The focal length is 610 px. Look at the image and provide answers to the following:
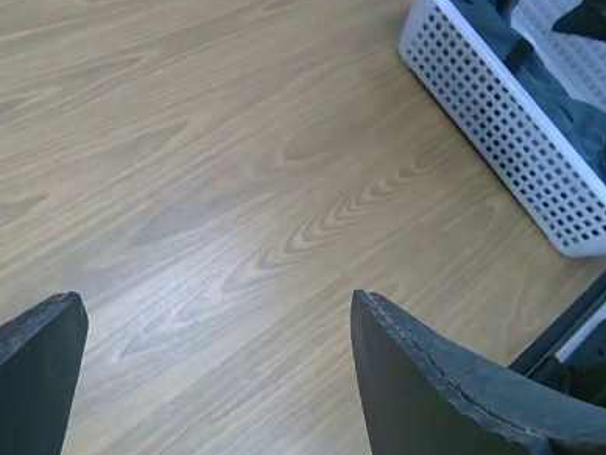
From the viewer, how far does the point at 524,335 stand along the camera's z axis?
0.56 m

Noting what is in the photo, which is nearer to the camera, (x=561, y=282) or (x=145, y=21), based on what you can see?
(x=145, y=21)

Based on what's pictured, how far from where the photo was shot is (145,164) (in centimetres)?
47.6

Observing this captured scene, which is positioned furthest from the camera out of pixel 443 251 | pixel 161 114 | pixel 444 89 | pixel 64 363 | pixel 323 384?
pixel 444 89

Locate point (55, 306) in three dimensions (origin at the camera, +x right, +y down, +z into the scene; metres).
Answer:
(-0.053, 0.017, 0.125)

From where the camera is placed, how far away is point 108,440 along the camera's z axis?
0.38 metres

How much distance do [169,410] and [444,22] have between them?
0.40 meters

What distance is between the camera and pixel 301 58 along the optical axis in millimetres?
591

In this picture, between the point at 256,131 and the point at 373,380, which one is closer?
the point at 373,380

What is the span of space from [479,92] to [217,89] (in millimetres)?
238

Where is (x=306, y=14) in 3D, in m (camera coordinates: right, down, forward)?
(0.002, -0.214, 0.618)

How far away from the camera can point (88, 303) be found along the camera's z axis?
413 millimetres

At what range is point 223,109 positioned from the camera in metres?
0.53

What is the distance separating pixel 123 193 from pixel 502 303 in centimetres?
34.7

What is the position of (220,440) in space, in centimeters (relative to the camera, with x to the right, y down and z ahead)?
(-5.7, 14.7, 41.4)

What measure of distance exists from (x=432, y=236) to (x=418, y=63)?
0.18 meters

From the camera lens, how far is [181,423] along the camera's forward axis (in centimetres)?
40.8

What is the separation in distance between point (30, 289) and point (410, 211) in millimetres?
333

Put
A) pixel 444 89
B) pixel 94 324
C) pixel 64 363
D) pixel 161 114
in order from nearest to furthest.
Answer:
pixel 64 363 < pixel 94 324 < pixel 161 114 < pixel 444 89

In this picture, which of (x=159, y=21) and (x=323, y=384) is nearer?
(x=323, y=384)

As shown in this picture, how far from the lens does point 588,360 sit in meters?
0.56

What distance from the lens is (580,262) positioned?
24.75 inches

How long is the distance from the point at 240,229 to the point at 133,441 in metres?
0.18
